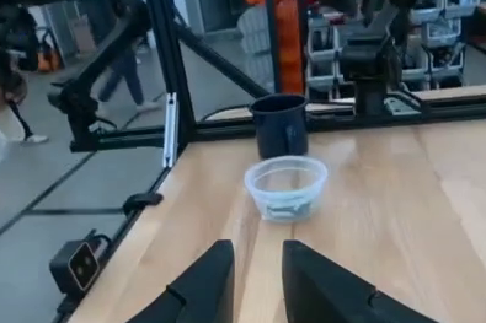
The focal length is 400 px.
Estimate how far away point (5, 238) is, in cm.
233.5
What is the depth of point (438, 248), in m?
0.420
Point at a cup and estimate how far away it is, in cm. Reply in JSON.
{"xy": [273, 128], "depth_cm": 64.4}
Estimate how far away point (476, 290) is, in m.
0.363
